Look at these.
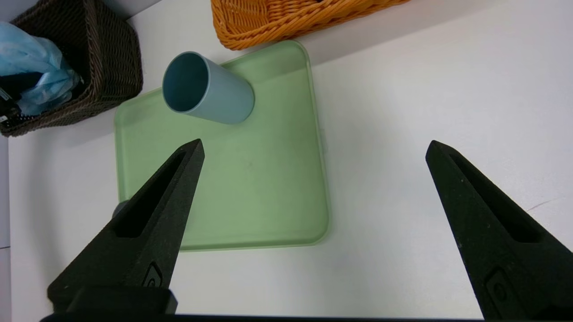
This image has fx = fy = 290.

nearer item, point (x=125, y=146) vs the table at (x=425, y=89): The table at (x=425, y=89).
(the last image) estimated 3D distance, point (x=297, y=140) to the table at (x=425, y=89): 0.162 m.
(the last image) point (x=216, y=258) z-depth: 0.426 m.
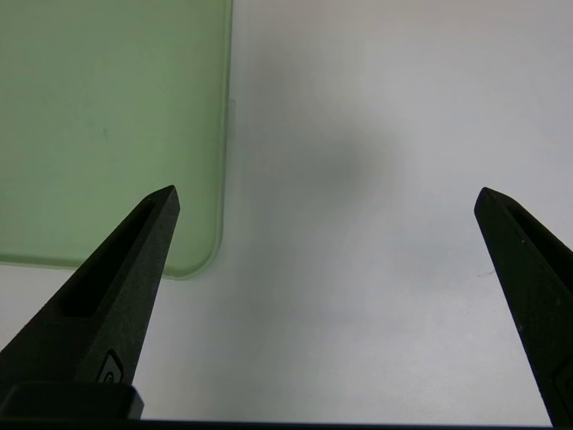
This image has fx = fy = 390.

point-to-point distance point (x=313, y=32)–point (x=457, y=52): 0.106 m.
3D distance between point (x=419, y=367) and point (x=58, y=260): 0.303 m.
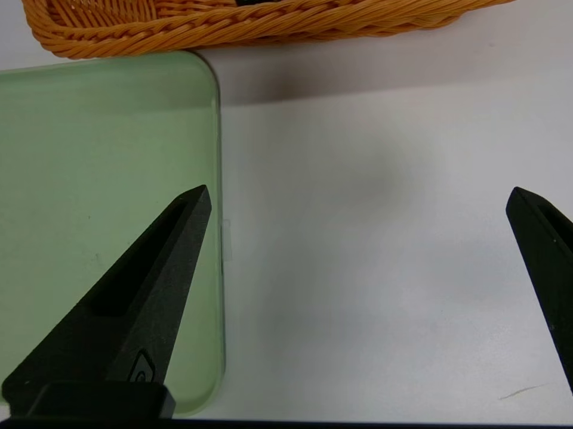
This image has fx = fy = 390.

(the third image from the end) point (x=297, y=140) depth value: 0.382 m.
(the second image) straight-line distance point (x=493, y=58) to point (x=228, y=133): 0.199 m.
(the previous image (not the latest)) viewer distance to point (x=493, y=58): 0.268 m.
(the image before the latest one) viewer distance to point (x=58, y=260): 0.332 m.
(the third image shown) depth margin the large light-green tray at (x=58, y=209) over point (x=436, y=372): 0.084 m.
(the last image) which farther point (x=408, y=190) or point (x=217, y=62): Point (x=217, y=62).
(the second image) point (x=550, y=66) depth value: 0.261 m.
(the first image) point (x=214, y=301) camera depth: 0.422 m.
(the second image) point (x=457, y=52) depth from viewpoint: 0.273 m.
